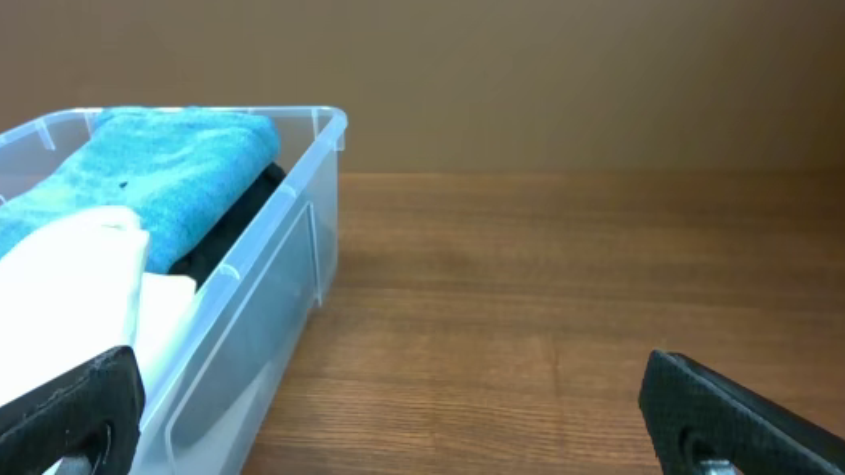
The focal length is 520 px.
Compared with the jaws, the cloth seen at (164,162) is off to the left.
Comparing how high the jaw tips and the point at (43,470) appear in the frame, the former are higher.
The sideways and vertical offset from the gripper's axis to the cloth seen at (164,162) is 181 millimeters to the left and 75 millimeters down.
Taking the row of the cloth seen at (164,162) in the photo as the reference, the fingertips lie below it.
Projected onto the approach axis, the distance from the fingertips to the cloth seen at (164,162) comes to 285 millimeters.
